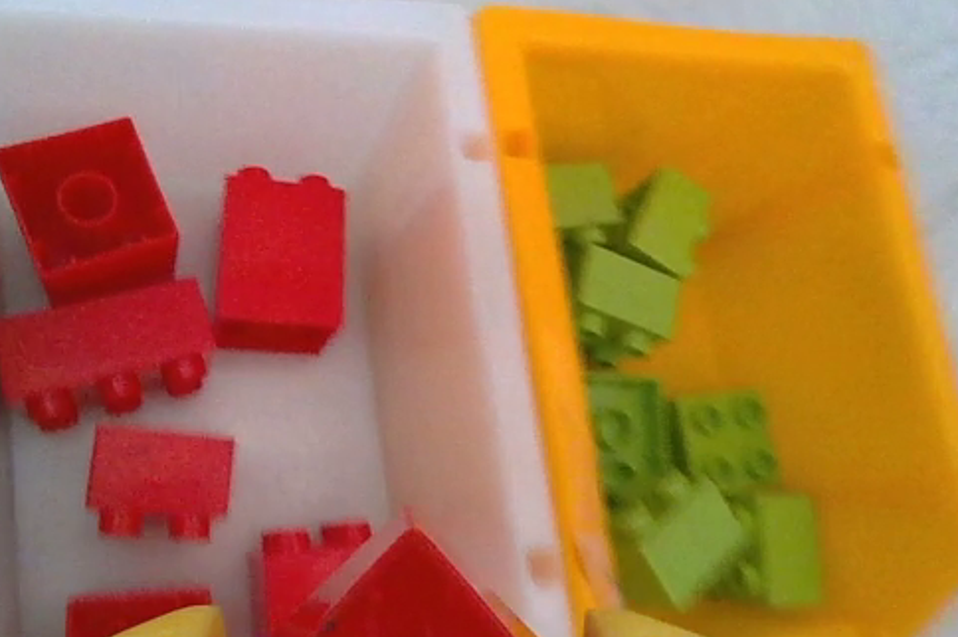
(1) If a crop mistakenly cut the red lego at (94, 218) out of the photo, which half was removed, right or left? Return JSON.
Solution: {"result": "left"}
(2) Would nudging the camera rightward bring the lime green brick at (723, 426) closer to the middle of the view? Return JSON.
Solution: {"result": "yes"}
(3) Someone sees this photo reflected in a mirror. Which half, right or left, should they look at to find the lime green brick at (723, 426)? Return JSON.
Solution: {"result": "left"}
